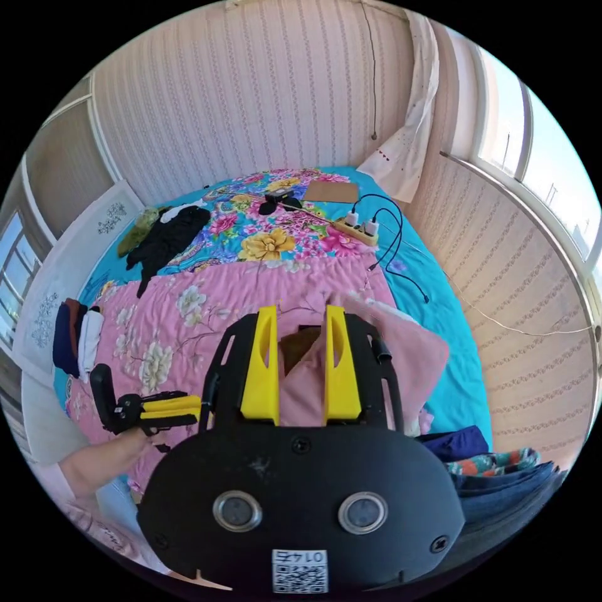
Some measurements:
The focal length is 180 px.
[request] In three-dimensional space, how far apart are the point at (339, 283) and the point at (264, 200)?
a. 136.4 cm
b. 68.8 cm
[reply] b.
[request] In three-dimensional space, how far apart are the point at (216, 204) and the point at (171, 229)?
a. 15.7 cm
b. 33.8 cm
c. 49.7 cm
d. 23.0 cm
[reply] b.
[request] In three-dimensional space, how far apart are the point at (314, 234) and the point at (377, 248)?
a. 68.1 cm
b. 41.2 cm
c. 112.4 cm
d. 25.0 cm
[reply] d.
